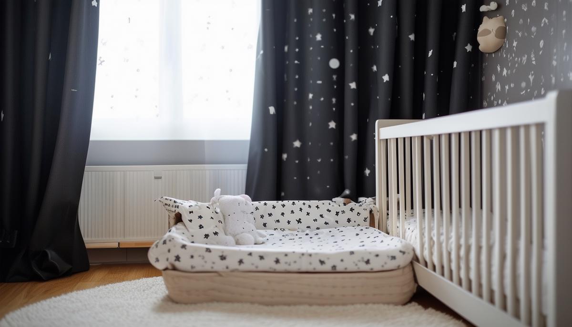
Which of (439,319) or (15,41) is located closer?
(439,319)

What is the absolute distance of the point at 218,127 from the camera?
259 cm

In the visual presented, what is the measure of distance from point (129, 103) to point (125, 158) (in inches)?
12.9

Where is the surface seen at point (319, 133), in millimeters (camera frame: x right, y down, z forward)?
(195, -178, 2494)

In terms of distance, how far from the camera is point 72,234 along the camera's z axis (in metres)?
2.28

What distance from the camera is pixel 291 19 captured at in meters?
2.48

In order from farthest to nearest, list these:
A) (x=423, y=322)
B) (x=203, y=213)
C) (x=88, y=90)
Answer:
(x=88, y=90) > (x=203, y=213) > (x=423, y=322)

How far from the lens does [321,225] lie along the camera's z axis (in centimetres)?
221

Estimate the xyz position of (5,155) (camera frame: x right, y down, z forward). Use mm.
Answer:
(-1470, -44, 2227)

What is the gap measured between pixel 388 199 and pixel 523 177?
1.18m

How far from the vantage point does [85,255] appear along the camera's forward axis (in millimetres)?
2322

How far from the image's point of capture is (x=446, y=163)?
1484mm

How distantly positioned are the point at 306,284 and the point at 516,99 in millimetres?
1385

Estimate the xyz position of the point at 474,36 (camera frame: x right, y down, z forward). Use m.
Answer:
(1.07, -0.72, 2.41)

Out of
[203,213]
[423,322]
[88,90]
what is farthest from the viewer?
[88,90]

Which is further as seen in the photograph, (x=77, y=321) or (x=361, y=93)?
(x=361, y=93)

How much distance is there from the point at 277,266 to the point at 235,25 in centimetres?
158

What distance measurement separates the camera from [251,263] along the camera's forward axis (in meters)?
1.61

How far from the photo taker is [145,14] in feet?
8.23

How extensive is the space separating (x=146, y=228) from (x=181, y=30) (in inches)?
46.9

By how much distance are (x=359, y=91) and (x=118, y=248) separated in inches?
68.0

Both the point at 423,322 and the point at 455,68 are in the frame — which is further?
the point at 455,68

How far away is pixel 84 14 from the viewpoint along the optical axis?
7.50 ft
